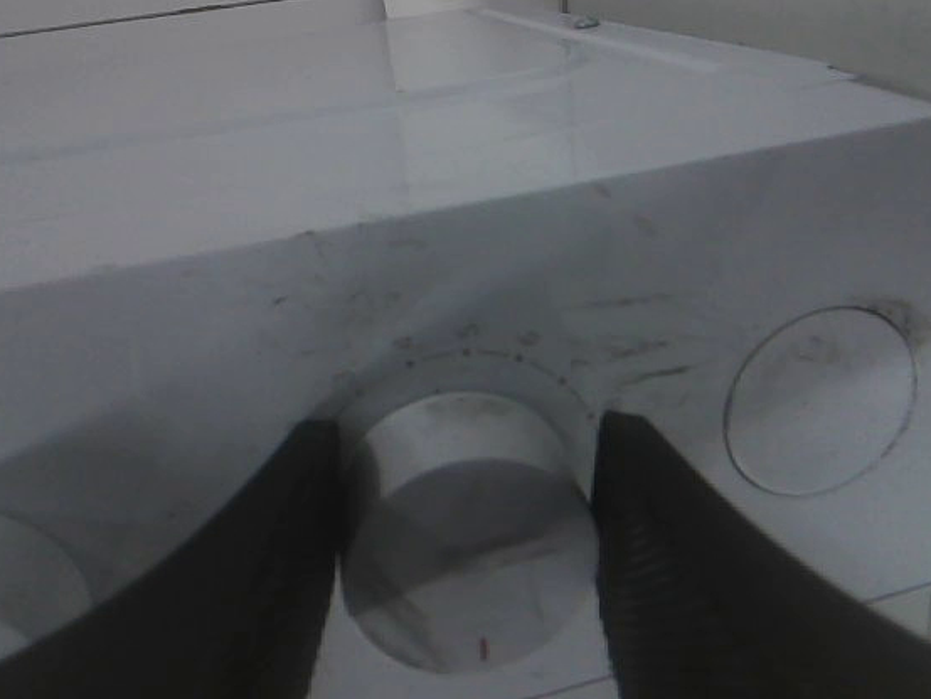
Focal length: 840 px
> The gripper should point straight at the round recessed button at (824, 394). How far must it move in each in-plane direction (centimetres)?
Right: 6.0 centimetres, up: 0.1 centimetres.
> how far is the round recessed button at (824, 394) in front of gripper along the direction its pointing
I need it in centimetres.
2.1 centimetres.
